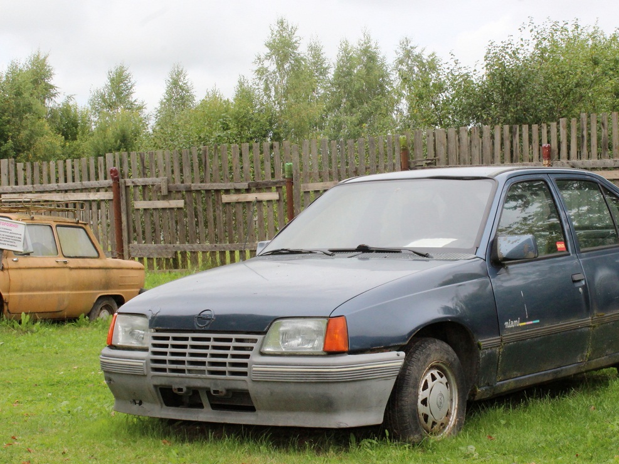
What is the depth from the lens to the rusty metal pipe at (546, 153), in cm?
1218.0
